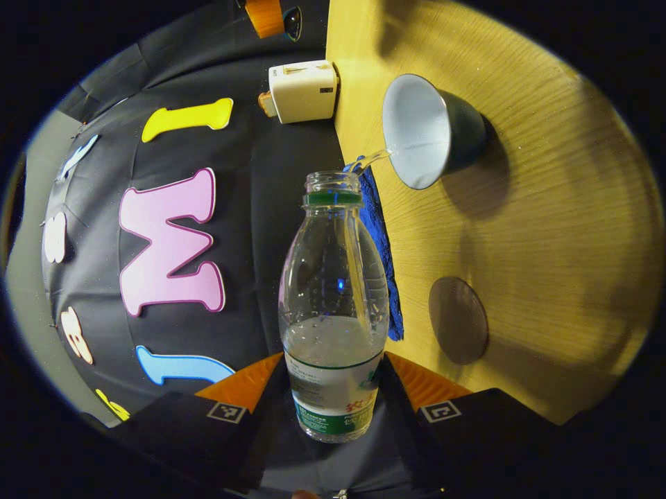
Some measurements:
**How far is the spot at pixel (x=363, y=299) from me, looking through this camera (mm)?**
Approx. 94 millimetres

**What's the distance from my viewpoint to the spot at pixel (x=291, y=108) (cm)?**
Approx. 45.0 centimetres

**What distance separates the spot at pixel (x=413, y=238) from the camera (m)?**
Approx. 0.227 metres

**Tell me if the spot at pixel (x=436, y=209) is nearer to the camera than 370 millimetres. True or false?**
True

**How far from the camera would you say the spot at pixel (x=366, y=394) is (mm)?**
Approx. 100 millimetres

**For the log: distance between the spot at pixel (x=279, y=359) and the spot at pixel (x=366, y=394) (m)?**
Approx. 0.057 metres

